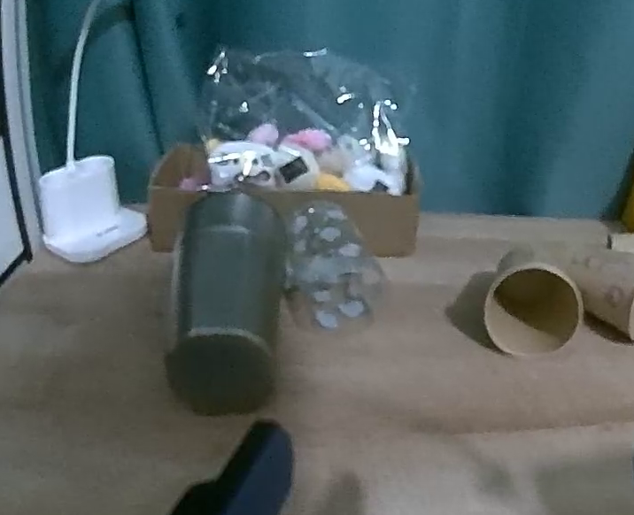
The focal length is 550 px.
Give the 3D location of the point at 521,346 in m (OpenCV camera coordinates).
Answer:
(0.150, 0.066, 0.376)

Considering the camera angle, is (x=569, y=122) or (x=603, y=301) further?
(x=569, y=122)

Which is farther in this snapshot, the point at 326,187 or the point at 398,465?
the point at 326,187

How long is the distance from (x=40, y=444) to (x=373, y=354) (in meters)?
0.239

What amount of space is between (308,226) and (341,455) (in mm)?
181

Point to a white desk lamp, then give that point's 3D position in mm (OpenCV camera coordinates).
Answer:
(95, 198), at (-229, -61, 521)

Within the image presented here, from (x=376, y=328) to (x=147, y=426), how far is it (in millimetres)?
185

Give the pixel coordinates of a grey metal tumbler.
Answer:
[222,303]

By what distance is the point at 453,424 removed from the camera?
0.313m

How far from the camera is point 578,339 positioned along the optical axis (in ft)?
1.264

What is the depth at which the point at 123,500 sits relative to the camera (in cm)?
26.5

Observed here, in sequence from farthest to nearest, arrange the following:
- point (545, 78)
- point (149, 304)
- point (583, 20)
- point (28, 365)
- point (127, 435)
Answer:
point (545, 78), point (583, 20), point (149, 304), point (28, 365), point (127, 435)

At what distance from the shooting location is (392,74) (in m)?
0.554

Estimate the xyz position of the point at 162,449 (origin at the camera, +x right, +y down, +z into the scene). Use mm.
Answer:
(-96, 109, 300)

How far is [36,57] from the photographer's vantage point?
0.540 metres

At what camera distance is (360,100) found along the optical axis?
51.7 cm

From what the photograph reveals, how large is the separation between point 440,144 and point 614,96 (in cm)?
20.5

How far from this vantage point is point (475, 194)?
62.2 centimetres

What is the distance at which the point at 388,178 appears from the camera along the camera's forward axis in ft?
1.710

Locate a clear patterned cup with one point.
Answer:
[332,272]
